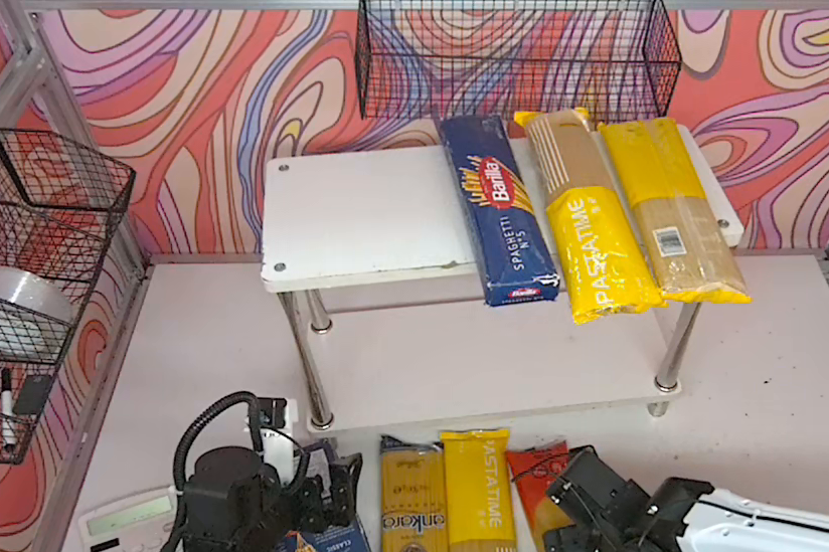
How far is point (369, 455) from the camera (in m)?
0.992
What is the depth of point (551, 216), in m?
0.776
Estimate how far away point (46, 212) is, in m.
1.017
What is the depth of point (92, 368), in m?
1.133
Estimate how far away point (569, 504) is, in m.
0.714
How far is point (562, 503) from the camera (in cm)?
71.8
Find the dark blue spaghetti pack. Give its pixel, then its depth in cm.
(515, 252), 69.9 cm
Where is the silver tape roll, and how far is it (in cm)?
(54, 301), 74.8 cm
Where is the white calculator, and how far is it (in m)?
(122, 539), 0.889 m
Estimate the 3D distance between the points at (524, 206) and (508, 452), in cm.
37.9
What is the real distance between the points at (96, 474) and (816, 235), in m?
1.195
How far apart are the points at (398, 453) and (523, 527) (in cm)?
18.8
